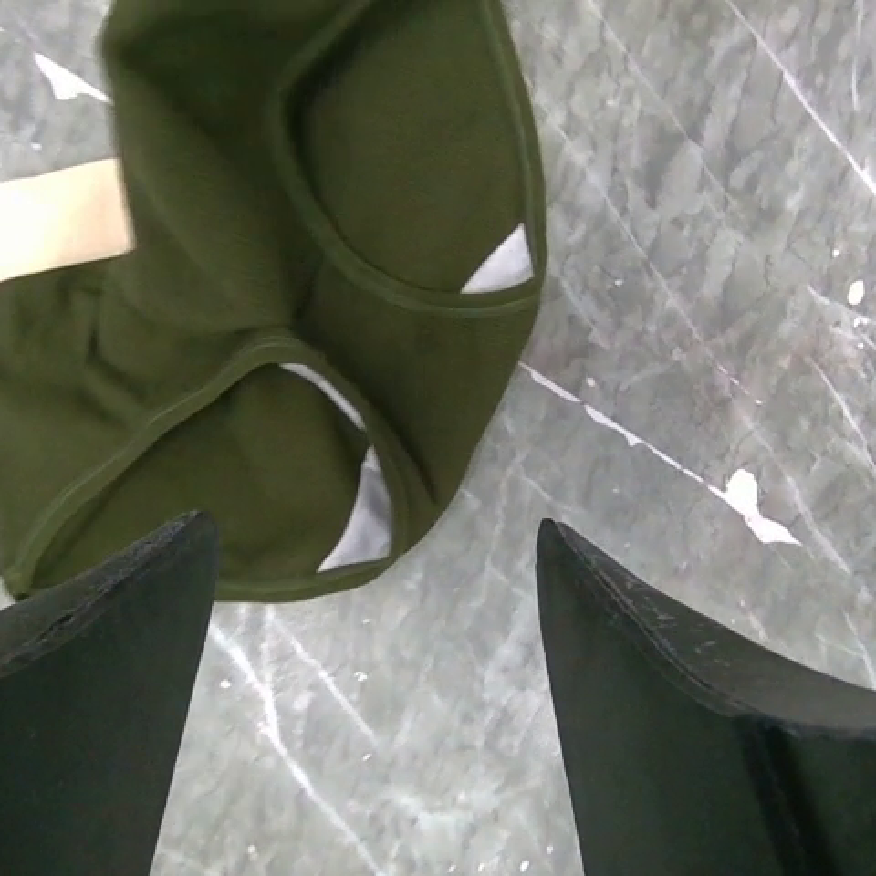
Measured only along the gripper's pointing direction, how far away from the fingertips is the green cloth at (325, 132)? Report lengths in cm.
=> 18.3 centimeters
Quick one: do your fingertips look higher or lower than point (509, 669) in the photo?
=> higher
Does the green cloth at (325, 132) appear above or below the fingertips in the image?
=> above
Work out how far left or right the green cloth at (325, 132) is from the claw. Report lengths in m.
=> left: 0.025 meters
